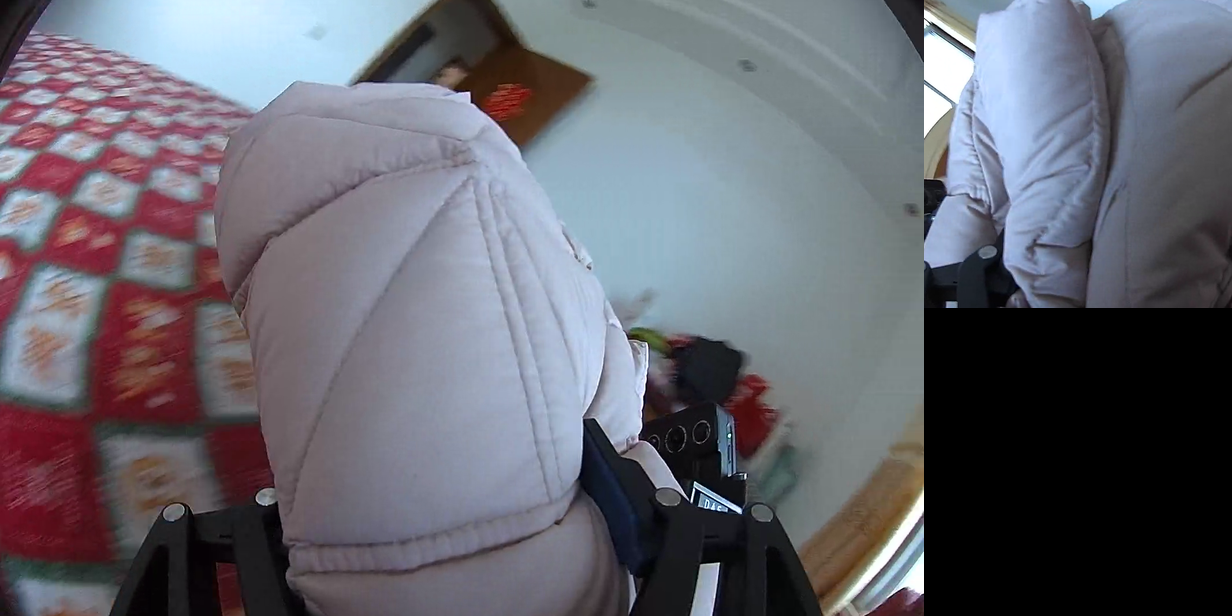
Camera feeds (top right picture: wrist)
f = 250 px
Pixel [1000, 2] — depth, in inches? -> Approximately 83.9 inches.
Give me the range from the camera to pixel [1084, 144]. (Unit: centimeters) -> Approximately 7.8 centimeters.
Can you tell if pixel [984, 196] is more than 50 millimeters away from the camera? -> Yes.
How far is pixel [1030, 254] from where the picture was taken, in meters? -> Approximately 0.073 meters.
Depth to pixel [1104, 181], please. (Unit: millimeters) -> Approximately 76 millimeters.
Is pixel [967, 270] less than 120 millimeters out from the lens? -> Yes.
